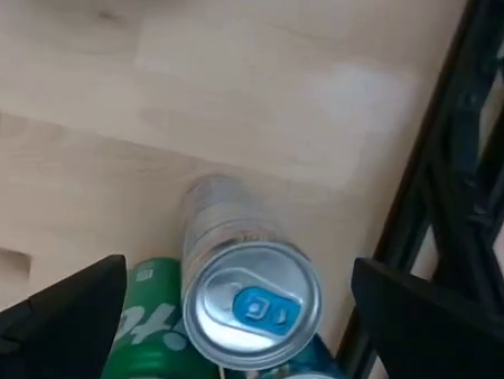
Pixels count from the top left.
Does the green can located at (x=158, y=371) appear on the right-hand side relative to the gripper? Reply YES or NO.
NO
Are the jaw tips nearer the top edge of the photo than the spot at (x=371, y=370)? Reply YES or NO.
YES
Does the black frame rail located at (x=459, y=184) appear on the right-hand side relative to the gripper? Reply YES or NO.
YES
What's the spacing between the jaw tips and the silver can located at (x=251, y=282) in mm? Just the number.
28
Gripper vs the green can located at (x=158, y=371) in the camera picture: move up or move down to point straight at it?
down
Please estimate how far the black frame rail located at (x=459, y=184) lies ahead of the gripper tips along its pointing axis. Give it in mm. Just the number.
129
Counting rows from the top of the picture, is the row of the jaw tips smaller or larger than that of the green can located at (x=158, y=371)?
smaller
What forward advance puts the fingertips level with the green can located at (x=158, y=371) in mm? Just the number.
23
